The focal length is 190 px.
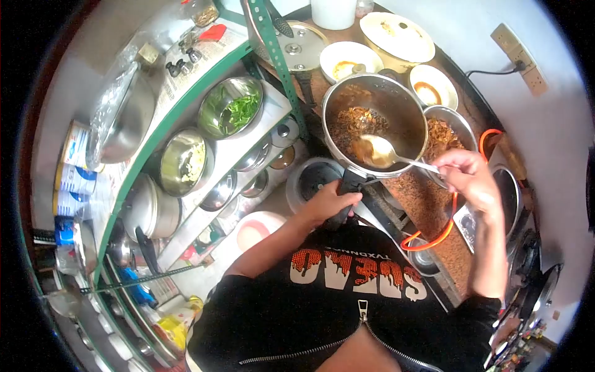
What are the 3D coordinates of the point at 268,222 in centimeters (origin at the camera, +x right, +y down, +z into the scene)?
(-20.2, 16.7, 91.9)

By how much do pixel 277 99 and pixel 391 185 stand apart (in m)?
0.52

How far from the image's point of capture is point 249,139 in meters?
0.68

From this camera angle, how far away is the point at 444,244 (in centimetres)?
51.0

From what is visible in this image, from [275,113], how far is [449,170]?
621 mm

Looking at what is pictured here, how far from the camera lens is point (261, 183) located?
3.650 feet

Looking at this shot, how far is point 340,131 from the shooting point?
544 mm

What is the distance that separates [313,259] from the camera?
270 mm

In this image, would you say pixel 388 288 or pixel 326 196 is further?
pixel 326 196

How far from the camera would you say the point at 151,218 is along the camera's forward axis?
0.49 meters

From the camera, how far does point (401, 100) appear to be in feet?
1.69

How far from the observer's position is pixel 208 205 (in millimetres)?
870

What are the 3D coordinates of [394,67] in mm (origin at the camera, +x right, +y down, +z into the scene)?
(273, -385, 477)

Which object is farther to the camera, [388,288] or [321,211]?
[321,211]

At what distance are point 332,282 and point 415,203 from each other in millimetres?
422

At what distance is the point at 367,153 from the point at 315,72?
1.497ft

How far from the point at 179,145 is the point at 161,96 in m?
0.42

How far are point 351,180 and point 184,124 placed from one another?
726mm

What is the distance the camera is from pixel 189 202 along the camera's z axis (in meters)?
0.68

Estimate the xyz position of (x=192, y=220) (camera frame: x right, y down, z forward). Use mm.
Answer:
(-627, 177, 884)
